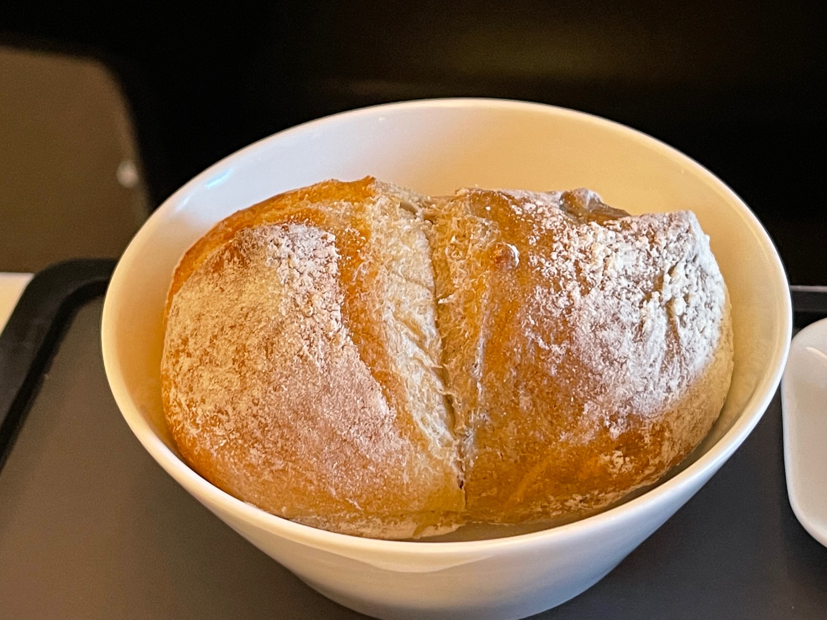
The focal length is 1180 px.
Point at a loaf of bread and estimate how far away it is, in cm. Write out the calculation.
Location: (443, 355)
Opposite edges: (162, 364), (729, 343)
Size in the image = sqrt((729 - 162)**2 + (364 - 343)**2) = 567 px
Real size ~ 11.0 cm
Depth = focal length * real size / size in the image = 1180 * 11.0 / 567 = 22.9 cm
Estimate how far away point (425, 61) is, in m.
0.315
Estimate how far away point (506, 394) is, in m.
0.226
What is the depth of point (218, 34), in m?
0.318
